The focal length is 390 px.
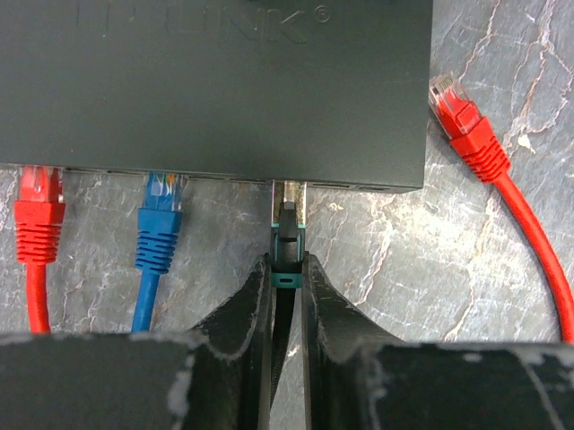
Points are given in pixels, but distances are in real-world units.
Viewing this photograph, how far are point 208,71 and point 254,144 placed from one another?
2.7cm

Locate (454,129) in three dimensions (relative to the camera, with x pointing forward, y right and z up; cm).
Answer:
(14.0, 6.1, 3.1)

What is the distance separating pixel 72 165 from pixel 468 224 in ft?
0.475

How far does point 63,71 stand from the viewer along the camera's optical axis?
123 millimetres

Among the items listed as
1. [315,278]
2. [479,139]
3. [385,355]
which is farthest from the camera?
[479,139]

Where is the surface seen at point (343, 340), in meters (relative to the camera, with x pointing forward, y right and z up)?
(0.073, 0.011, -0.024)

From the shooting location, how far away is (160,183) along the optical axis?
0.454 feet

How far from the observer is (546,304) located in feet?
0.498

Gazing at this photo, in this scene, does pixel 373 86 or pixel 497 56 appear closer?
pixel 373 86

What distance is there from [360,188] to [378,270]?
35 mm

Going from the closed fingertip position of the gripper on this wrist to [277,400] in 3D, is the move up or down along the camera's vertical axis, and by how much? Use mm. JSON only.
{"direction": "down", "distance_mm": 55}

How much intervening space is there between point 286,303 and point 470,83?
0.362ft

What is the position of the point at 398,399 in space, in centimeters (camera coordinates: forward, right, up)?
(3.1, 0.9, -1.5)

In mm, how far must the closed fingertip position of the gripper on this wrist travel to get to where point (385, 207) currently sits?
44

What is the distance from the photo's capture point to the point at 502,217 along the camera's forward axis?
0.151m

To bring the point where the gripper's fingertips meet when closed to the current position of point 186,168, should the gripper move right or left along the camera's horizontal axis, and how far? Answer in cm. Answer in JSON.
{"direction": "left", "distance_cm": 3.3}

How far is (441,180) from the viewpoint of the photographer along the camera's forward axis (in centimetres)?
15.1

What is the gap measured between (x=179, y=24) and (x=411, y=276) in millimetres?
122

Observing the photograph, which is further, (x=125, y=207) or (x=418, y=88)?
(x=125, y=207)

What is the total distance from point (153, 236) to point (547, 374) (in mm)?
127

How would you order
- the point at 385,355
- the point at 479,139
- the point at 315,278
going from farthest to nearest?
the point at 479,139
the point at 315,278
the point at 385,355

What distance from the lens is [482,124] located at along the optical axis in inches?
5.44

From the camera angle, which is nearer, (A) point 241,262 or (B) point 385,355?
(B) point 385,355

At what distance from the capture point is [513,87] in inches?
5.90

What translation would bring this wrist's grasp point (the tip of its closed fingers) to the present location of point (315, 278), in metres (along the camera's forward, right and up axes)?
(-0.033, 0.008, 0.000)

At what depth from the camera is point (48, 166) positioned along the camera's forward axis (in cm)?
12.9

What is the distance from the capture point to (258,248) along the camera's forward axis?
0.502 feet
